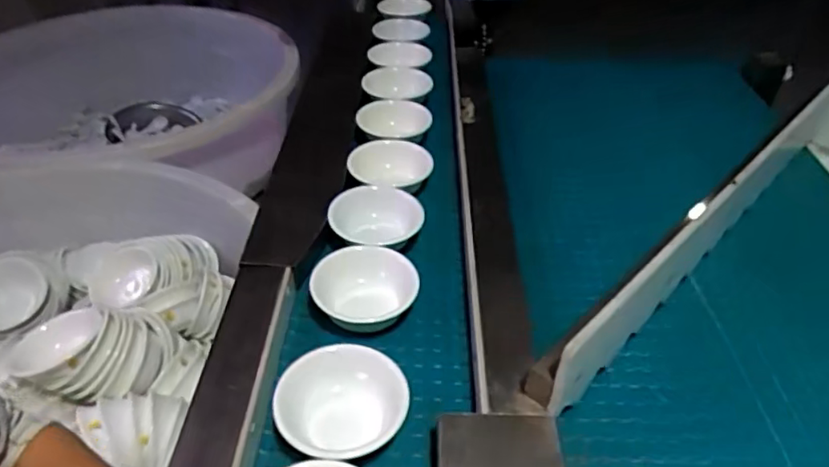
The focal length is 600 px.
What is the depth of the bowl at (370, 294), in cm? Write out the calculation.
Endpoints: (308, 289), (419, 289)
True size ~ 11.9 cm
Size in the image = 419 - 308 = 111 px
Depth = focal length * true size / size in the image = 600 * 11.9 / 111 = 64.3 cm
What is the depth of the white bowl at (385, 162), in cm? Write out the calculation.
Endpoints: (348, 156), (433, 170)
True size ~ 11.8 cm
Size in the image = sqrt((433 - 348)**2 + (170 - 156)**2) = 86 px
Depth = focal length * true size / size in the image = 600 * 11.8 / 86 = 82.3 cm
